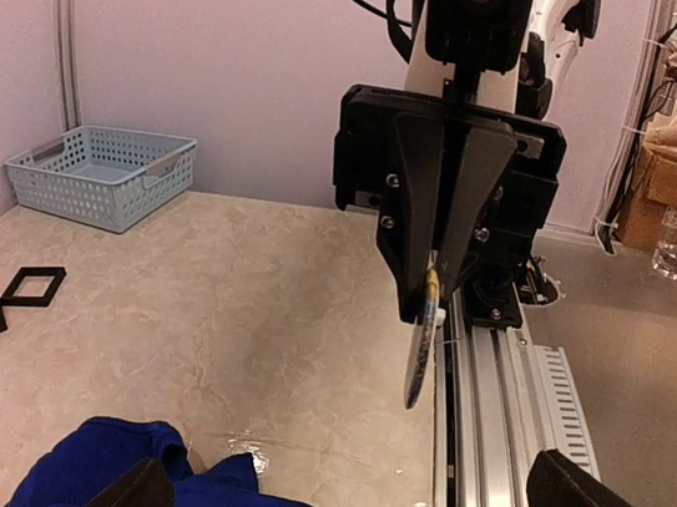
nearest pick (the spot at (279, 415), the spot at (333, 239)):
The spot at (279, 415)
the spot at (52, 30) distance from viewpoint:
61.8 centimetres
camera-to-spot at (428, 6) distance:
12.8 centimetres
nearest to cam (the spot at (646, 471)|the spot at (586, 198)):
The spot at (646, 471)
